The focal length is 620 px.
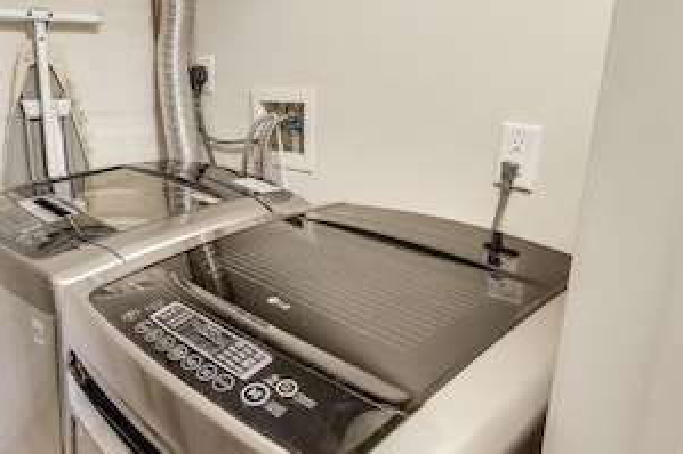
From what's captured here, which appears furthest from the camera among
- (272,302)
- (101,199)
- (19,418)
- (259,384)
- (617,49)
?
(101,199)

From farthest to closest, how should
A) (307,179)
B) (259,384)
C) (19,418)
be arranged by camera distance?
(307,179), (19,418), (259,384)

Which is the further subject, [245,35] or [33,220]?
[245,35]

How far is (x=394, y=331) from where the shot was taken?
795 millimetres

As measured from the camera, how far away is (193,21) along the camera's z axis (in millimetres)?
1878

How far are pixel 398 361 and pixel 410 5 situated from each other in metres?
0.92

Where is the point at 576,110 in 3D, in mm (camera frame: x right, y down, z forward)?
(376, -185, 1184)

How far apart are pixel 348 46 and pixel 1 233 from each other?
88 centimetres

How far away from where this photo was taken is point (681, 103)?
17.5 inches

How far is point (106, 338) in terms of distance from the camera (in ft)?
2.46

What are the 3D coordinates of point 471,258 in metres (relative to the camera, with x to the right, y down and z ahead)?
(0.21, 0.06, 1.12)

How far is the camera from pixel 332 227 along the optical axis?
1320 mm

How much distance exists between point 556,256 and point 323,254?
386 mm

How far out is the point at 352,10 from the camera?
1.51 meters

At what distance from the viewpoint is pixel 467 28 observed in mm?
1315

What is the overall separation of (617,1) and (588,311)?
209 mm

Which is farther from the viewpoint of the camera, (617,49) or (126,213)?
(126,213)

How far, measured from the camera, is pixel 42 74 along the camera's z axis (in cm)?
167

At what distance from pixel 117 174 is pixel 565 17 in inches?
43.4

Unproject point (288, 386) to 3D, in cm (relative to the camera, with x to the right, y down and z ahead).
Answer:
(-6, 17, 63)

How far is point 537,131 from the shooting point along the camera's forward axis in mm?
1229

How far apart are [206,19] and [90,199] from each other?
2.39 feet

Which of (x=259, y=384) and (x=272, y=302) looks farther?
(x=272, y=302)
